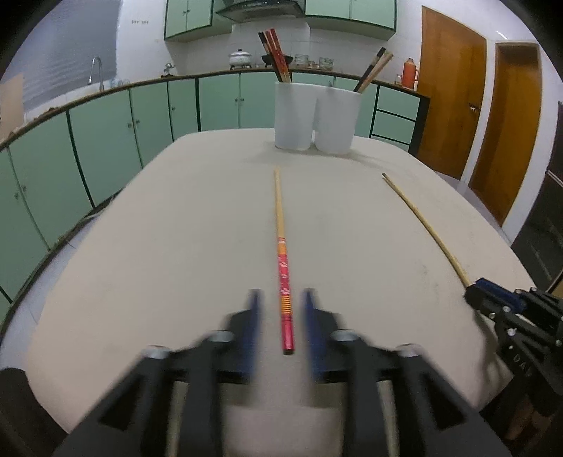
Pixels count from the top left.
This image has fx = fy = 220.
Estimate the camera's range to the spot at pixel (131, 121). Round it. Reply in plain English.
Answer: As far as I can tell, the spot at pixel (131, 121) is 109 cm from the camera.
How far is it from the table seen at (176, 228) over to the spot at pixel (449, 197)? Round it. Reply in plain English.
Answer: The segment joining the table seen at (176, 228) and the spot at pixel (449, 197) has a length of 40 cm.
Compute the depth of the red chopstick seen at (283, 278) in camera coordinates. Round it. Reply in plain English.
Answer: As far as I can tell, the red chopstick seen at (283, 278) is 15 cm from the camera.
